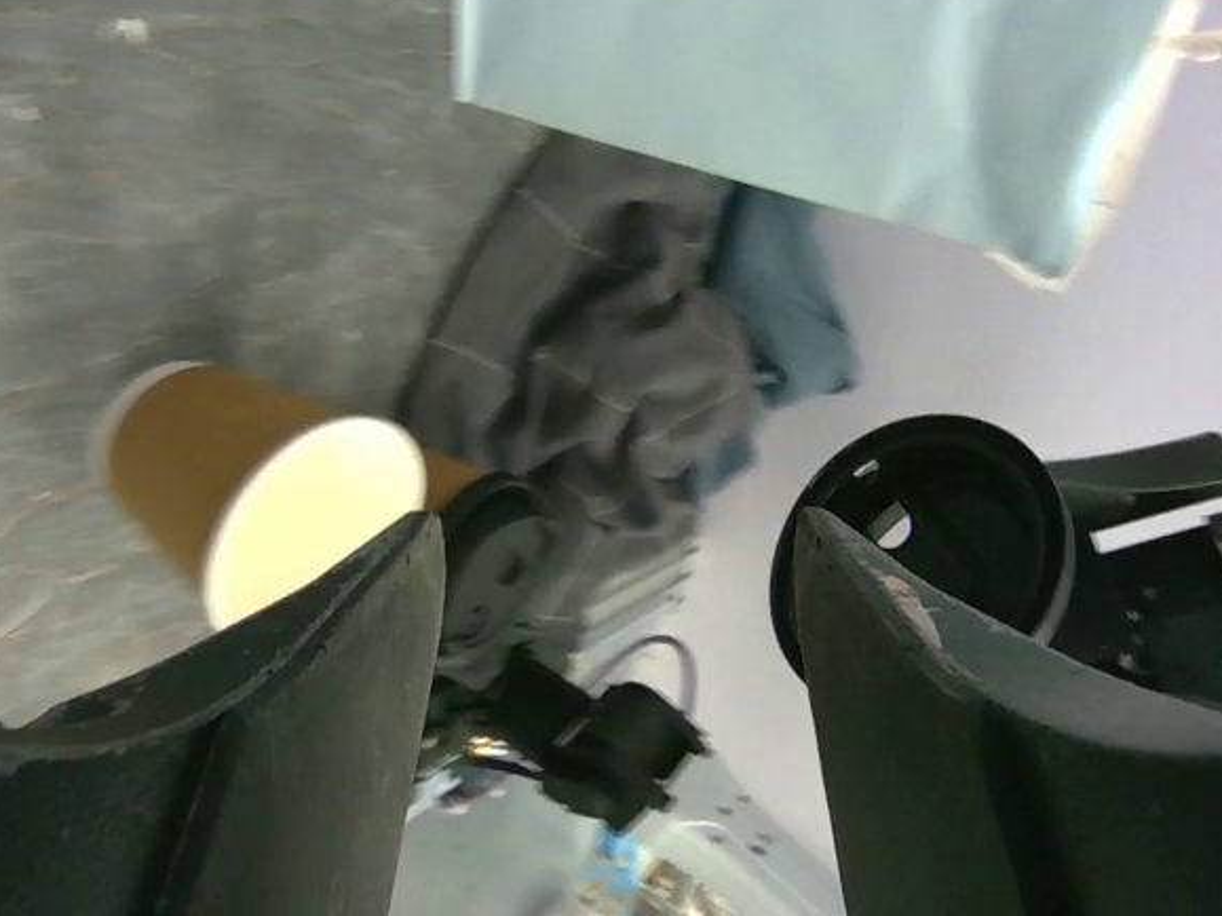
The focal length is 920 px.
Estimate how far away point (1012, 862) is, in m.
0.065
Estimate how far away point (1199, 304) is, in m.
0.683
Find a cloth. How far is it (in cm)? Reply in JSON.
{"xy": [577, 389], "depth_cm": 52.0}
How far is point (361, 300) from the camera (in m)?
0.411
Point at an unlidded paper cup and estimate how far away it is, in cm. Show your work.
Pixel: (260, 482)
Edges: (152, 540), (324, 407)
Apparent span = √((324 - 152)² + (540 - 407)²) = 217 px
Physical span ≈ 7.1 cm
Depth = focal length · physical span / apparent span = 920 · 7.1 / 217 = 30.1 cm
